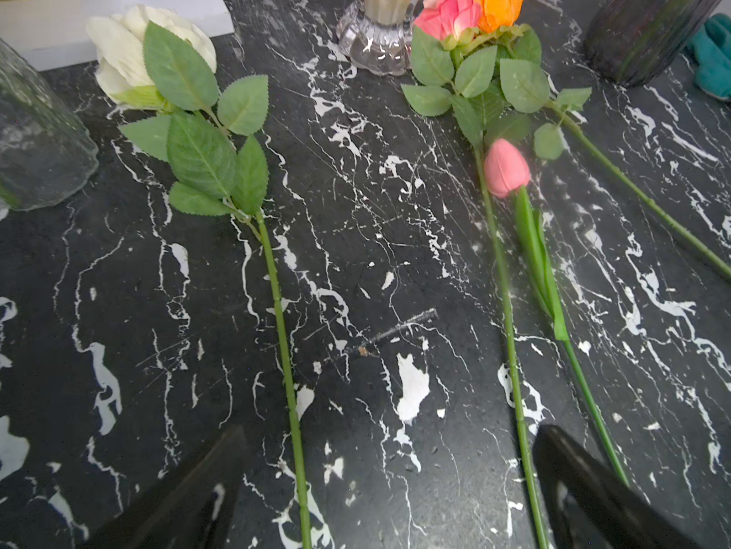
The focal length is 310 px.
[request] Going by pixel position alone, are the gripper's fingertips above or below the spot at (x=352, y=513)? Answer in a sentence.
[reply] The gripper's fingertips appear above the spot at (x=352, y=513) in the shot.
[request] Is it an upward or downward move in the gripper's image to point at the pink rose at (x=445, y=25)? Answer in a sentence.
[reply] Head up to aim at the pink rose at (x=445, y=25).
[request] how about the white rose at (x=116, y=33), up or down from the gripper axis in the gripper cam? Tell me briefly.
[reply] Up, in the image.
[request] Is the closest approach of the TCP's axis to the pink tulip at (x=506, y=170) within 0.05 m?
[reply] no
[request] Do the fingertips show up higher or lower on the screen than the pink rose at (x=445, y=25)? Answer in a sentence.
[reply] In the picture, the fingertips appear lower than the pink rose at (x=445, y=25).
